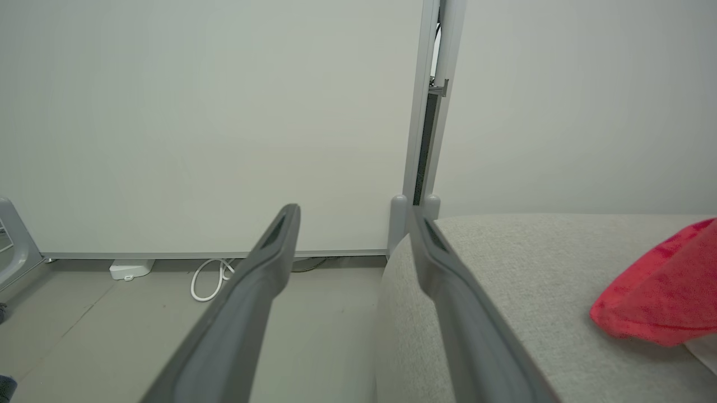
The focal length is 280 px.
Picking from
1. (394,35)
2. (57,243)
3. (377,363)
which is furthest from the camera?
(57,243)

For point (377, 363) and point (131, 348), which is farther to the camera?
point (131, 348)

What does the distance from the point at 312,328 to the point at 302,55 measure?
1.867ft

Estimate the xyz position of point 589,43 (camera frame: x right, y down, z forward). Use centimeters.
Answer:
(46.3, -31.3, 51.3)

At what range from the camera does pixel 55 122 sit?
53.5 cm

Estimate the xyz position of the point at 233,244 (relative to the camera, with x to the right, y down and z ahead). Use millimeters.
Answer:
(-312, 110, 700)

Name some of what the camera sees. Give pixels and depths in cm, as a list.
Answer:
- seat (532, 263): 26.6 cm

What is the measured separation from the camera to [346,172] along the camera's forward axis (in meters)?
0.626

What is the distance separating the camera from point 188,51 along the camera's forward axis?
1.622ft

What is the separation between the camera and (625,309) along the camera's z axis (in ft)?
0.573

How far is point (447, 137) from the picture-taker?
1.971 feet

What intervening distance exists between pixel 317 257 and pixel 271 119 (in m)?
0.423

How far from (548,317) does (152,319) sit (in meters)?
0.758

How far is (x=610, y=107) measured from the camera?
575 millimetres

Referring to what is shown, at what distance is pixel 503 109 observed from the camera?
1.879 ft

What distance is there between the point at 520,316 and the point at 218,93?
595mm

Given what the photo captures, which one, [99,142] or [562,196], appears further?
[562,196]

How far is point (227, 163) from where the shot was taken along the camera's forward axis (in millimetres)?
599
